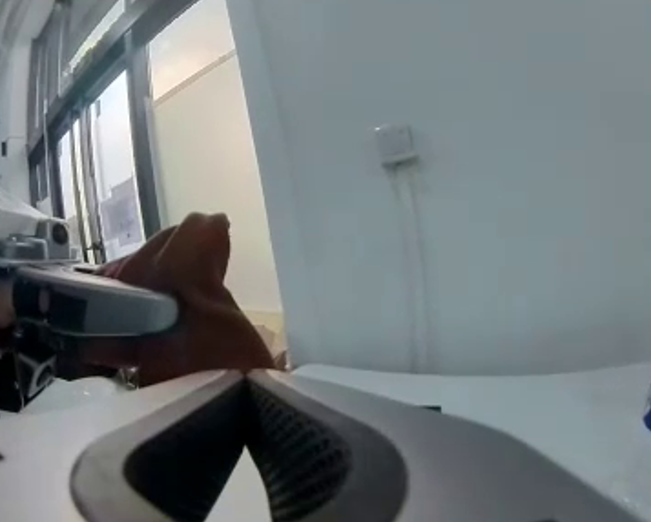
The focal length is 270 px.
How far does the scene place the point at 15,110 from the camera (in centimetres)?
169.6

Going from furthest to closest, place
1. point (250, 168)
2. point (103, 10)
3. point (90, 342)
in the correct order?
point (103, 10) → point (250, 168) → point (90, 342)

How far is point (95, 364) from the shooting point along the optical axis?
0.13 metres

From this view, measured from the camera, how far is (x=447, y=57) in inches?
21.68

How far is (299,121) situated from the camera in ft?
2.24

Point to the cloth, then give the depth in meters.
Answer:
[181,291], 0.145 meters

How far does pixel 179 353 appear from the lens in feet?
0.47

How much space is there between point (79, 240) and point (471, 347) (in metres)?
2.46

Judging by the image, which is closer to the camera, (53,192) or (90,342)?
(90,342)

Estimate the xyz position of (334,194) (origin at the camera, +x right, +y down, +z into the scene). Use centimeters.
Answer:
(2.7, -16.6, 69.4)

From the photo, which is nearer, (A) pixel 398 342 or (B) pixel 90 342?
(B) pixel 90 342

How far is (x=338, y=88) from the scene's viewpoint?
0.64m

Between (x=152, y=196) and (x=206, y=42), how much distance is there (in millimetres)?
886

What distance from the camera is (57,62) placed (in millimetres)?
1564

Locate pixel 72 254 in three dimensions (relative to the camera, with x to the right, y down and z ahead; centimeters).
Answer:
(-18.6, -0.1, 14.9)

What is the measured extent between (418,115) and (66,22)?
3955 mm

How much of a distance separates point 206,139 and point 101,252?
123.8cm

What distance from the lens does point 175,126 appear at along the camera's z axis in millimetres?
1199
